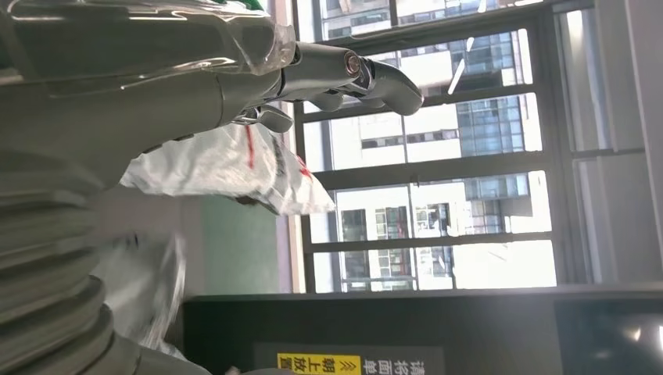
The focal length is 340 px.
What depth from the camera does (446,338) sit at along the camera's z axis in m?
0.330

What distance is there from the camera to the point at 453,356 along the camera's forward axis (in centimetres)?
32.6
